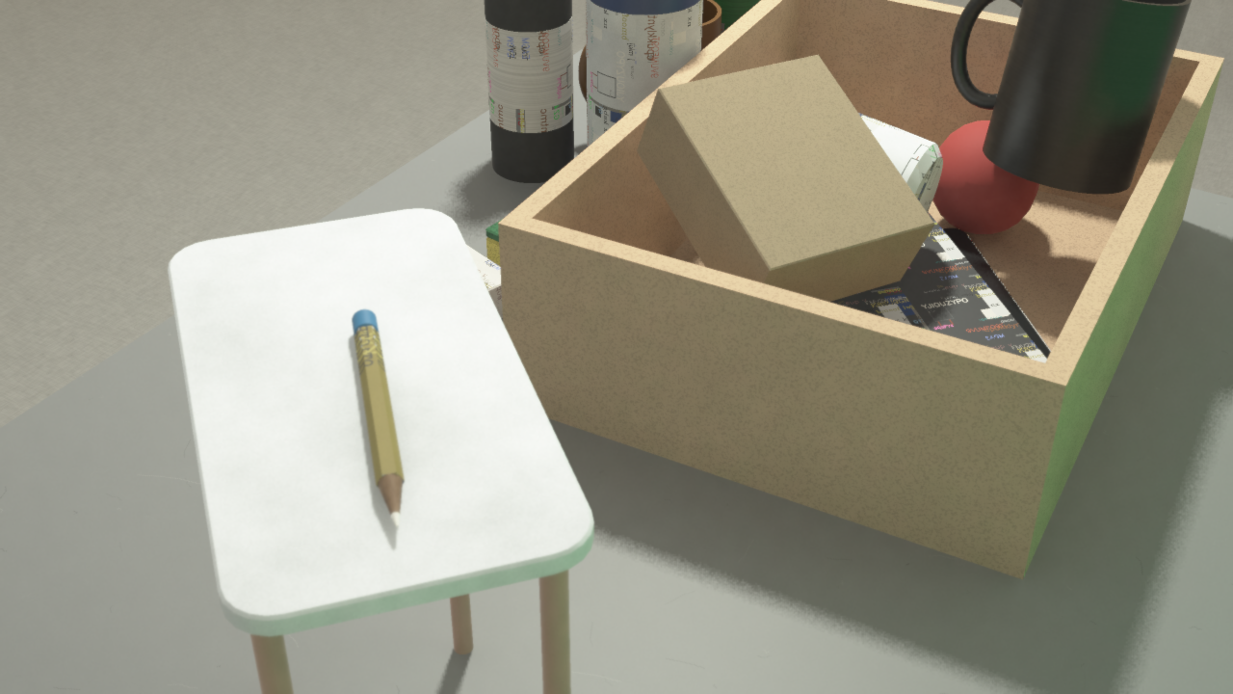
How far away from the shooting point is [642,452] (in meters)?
0.820

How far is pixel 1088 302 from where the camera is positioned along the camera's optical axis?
2.385ft

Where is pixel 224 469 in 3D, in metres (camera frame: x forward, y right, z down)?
(0.456, -0.120, 0.037)

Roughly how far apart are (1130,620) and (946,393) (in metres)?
0.143

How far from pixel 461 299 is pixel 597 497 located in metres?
0.278

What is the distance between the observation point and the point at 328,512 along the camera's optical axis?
440mm

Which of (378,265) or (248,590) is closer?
(248,590)

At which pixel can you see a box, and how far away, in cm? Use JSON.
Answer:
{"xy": [782, 181], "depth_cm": 78.0}

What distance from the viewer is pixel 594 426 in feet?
2.724

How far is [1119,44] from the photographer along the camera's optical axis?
0.844 meters

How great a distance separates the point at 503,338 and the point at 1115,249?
15.47 inches

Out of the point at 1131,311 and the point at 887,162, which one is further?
the point at 1131,311

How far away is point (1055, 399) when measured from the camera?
2.224ft

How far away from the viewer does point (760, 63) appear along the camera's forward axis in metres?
1.031

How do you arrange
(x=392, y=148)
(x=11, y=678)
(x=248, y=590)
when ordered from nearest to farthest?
(x=248, y=590)
(x=11, y=678)
(x=392, y=148)

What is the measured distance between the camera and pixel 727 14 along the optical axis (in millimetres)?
1104

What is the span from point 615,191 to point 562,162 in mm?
201

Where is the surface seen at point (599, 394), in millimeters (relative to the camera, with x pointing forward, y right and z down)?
(816, -9, 26)
